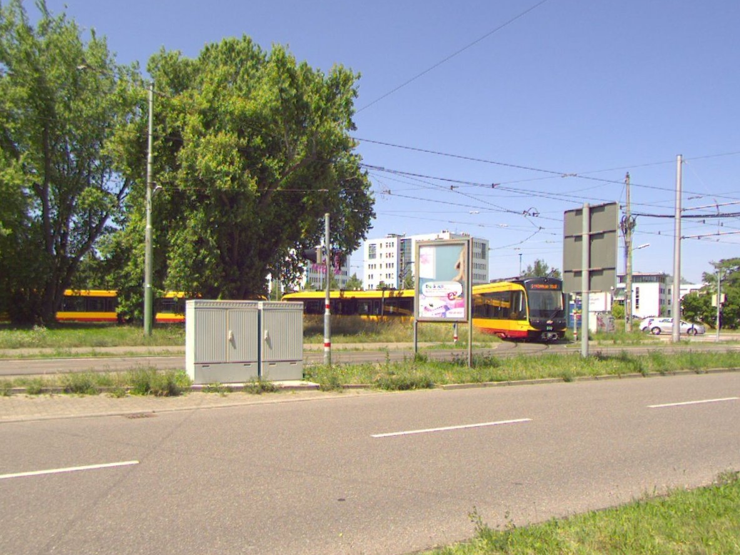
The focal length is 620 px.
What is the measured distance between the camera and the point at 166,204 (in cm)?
2999

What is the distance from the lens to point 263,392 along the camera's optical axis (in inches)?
444

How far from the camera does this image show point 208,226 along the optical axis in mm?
26753

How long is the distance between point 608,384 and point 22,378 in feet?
38.8

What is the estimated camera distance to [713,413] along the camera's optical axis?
9.89 m

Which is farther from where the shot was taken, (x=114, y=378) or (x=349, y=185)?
(x=349, y=185)

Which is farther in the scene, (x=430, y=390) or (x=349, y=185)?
(x=349, y=185)

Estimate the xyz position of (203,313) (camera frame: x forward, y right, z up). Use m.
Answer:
(11.90, -3.32, -0.68)

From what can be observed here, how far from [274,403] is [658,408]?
6167 millimetres

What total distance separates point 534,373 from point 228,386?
24.5 ft

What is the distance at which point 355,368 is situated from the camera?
13777 millimetres

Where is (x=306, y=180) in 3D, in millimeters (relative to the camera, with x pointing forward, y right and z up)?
(31471, -3318, 4740)

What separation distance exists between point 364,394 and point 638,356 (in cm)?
1112

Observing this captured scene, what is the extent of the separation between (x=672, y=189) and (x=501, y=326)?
1221cm

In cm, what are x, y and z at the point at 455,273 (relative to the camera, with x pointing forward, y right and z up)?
(1536, 202, 8)

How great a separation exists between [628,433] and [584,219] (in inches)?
462

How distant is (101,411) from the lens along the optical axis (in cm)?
901

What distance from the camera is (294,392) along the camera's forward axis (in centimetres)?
1146

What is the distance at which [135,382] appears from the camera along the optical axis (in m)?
10.9

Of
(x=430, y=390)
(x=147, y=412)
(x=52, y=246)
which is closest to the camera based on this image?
(x=147, y=412)

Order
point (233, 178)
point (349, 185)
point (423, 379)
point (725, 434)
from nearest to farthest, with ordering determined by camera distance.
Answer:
point (725, 434) < point (423, 379) < point (233, 178) < point (349, 185)

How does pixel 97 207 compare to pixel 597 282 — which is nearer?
pixel 597 282

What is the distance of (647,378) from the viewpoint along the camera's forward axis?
15550 millimetres
